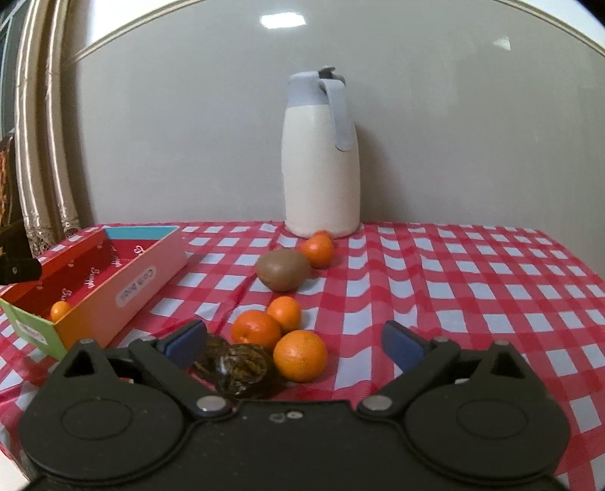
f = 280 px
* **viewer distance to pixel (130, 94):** 21 inches
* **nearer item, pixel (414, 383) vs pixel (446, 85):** pixel (414, 383)
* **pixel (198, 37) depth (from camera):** 18 inches
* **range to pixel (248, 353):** 7 inches
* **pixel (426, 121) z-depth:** 18 inches
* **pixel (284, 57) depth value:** 18 inches
